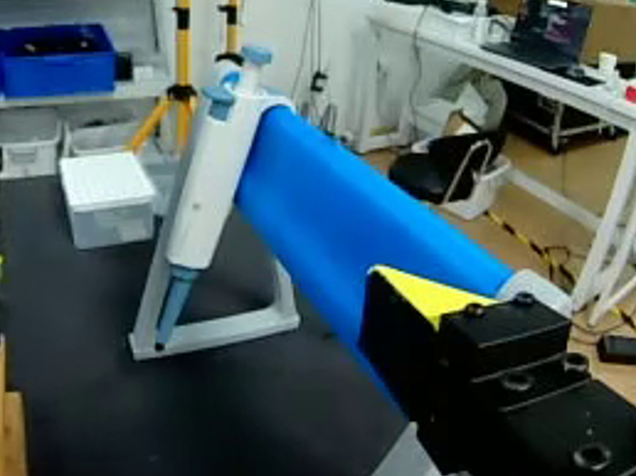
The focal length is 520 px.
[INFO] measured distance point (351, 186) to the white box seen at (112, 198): 43 centimetres.
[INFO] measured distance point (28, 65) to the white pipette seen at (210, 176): 159 centimetres.
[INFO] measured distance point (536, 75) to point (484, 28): 42 centimetres.
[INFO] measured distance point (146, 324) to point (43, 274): 17 centimetres.
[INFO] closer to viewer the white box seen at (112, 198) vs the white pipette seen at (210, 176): The white pipette.
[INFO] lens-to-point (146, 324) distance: 45 centimetres.
